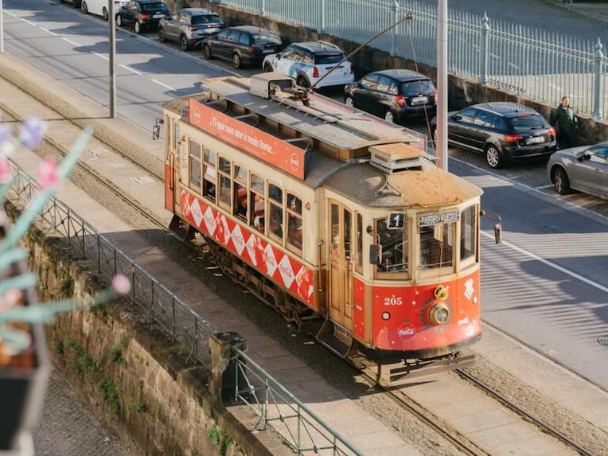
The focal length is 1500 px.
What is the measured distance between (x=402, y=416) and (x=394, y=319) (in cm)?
134

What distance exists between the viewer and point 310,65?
42779 mm

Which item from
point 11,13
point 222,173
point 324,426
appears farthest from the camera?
point 11,13

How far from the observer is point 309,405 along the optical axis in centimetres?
2024

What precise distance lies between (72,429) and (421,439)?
791cm

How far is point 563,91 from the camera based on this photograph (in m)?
37.3

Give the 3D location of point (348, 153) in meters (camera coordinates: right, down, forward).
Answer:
(0.62, -1.06, 21.27)

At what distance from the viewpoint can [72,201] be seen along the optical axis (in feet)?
101

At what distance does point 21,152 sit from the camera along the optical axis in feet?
113

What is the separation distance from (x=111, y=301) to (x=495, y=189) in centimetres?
1101

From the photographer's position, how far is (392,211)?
20253 mm

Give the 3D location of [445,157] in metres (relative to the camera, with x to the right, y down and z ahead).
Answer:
(2.51, -1.26, 26.67)

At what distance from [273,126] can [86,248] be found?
499 centimetres

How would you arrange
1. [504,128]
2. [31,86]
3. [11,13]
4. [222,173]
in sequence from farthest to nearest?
[11,13], [31,86], [504,128], [222,173]

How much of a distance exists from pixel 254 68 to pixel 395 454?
30.5 meters

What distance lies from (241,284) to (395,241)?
538 centimetres

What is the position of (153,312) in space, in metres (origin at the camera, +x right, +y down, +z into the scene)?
(-2.31, 1.30, 23.17)

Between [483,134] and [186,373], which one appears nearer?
[186,373]

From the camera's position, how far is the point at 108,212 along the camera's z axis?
3010 centimetres

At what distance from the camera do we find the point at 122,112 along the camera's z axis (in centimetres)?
4043

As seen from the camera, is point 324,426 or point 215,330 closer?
point 324,426

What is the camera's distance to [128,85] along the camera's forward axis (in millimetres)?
44547

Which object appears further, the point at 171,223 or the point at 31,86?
the point at 31,86
